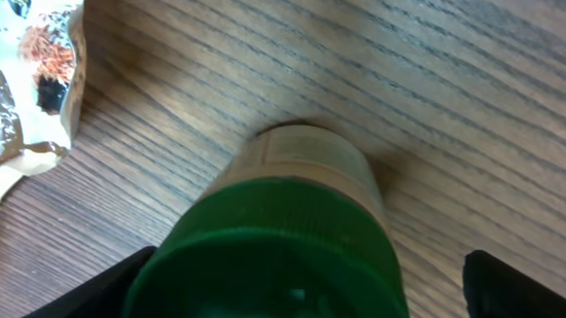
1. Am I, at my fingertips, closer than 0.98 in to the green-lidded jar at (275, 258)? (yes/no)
No
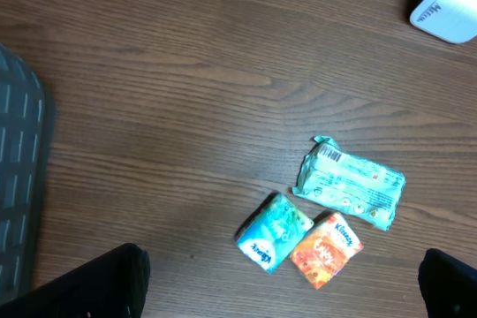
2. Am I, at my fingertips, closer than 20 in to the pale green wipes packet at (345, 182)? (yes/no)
Yes
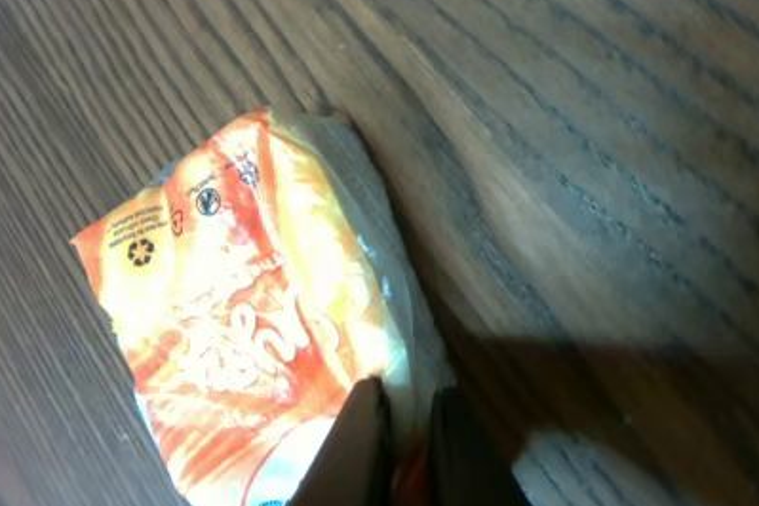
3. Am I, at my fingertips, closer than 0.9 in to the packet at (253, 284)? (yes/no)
No
